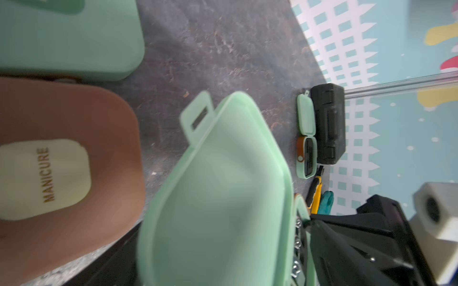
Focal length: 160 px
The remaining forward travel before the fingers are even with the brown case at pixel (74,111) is 3.6 centimetres.
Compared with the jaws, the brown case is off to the left.
